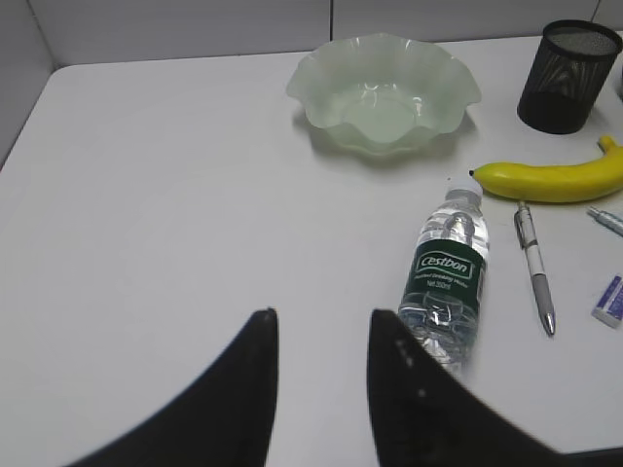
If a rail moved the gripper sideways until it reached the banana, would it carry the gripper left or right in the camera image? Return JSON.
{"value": "right"}
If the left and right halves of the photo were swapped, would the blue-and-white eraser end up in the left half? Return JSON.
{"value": "yes"}
